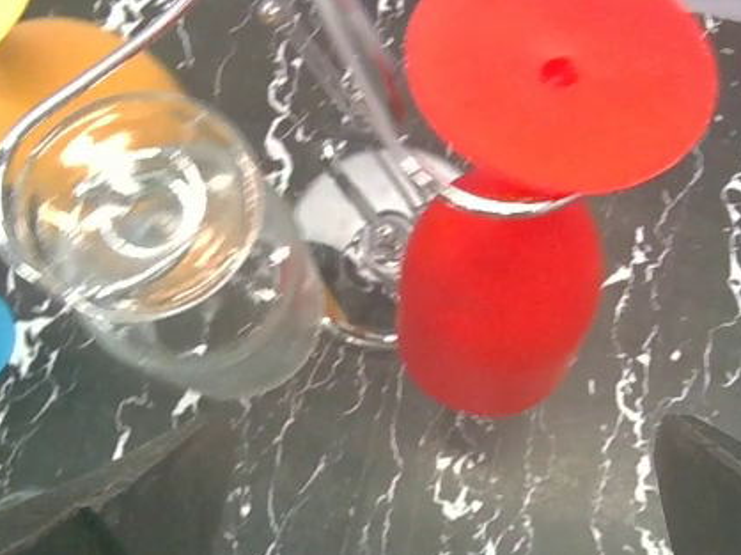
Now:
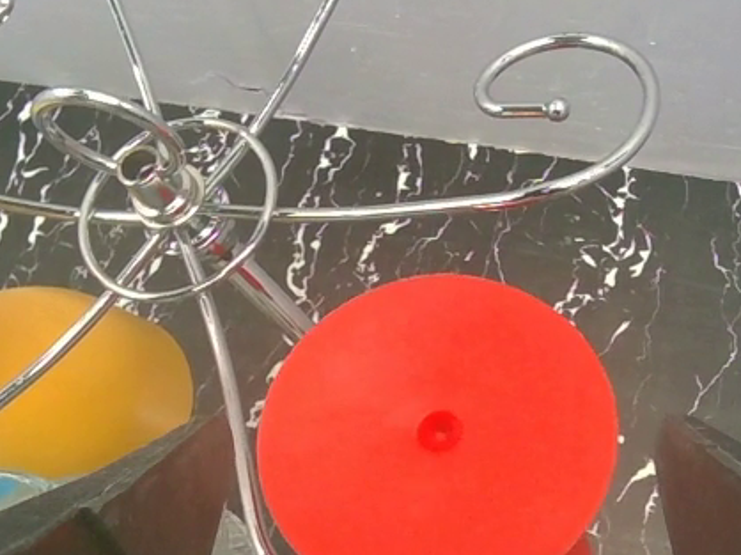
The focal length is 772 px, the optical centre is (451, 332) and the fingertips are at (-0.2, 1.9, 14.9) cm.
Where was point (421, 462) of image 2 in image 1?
[540, 92]
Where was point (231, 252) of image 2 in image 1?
out of view
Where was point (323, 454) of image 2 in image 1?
[459, 77]
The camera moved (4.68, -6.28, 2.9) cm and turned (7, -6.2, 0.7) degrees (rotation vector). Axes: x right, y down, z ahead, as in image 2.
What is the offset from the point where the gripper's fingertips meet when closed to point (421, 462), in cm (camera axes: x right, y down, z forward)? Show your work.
In image 1: (540, 92)
Lens distortion: small
Corrected for the turn = (540, 92) rotated by (-7, 6.2, -0.7) degrees = (620, 187)
Shift in y = 187 - 462 = -275 px
Pixels from centre = 187 - 332 = -145 px
Depth = (focal length · move down - pixels from centre · move ahead) / shift = (772 · (-6.28) - (-145) · 2.9) / (-275) = (-4848.16 - (-420.5)) / (-275) = -4427.66 / (-275) = 16.1 cm
Right of the camera = (x - centre x) · depth / focal length = (421 - 451) · 16.1 / 772 = -0.6 cm
Down from the camera = (y - centre y) · depth / focal length = (462 - 332) · 16.1 / 772 = 2.7 cm
From the fingertips = (right, down, depth) - fingertips = (-0.6, 2.7, 16.1) - (-0.2, 1.9, 14.9) = (-0.4, 0.8, 1.2) cm
Between the fingers? maybe
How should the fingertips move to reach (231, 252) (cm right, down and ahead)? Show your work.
In image 1: out of view, so can't triangulate
Depth by eye ≈ 21.9 cm
Right of the camera = (x - centre x) · depth / focal length = (231 - 451) · 21.9 / 772 = -6.2 cm
Down from the camera = (y - centre y) · depth / focal length = (252 - 332) · 21.9 / 772 = -2.3 cm
From the fingertips = (right, down, depth) - fingertips = (-6.2, -2.3, 21.9) - (-0.2, 1.9, 14.9) = (-6.0, -4.2, 7.0) cm
Between the fingers? no
